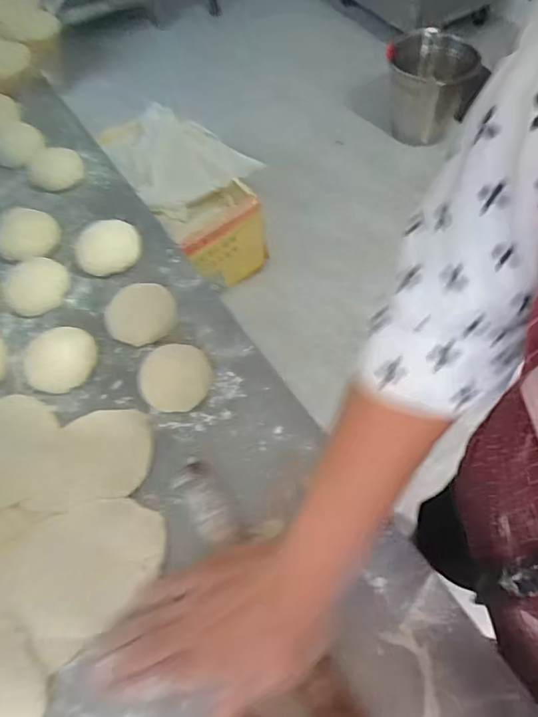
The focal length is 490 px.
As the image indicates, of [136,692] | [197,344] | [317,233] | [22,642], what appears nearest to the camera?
[136,692]

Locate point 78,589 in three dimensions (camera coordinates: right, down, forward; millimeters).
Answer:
(-144, 176, 376)

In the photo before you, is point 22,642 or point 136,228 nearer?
point 22,642

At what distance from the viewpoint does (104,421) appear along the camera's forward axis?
0.450 m

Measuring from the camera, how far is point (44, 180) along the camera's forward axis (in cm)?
63.4

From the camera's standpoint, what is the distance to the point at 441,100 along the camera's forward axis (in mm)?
1681

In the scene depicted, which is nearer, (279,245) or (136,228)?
(136,228)

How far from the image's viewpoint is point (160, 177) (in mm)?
1432

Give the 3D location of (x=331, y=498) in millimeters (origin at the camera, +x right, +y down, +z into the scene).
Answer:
(40, 89, 313)

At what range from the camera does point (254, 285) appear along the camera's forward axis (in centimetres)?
151.3

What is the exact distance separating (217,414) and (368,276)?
4.066ft

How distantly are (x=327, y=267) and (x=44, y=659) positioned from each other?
1.375m

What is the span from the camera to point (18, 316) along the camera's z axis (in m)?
0.524

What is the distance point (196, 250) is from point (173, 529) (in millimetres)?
1088

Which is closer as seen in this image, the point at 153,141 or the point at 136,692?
the point at 136,692

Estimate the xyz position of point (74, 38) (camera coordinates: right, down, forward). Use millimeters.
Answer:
(-910, -1500, 2321)

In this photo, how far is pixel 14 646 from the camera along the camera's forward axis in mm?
353

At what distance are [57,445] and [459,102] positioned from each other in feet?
5.866

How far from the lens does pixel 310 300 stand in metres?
1.531

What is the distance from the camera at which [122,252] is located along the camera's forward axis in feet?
1.787

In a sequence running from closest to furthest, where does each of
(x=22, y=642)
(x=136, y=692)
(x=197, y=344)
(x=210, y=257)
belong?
(x=136, y=692), (x=22, y=642), (x=197, y=344), (x=210, y=257)

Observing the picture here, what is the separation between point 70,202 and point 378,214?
1.234 m

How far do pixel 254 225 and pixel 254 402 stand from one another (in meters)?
1.053
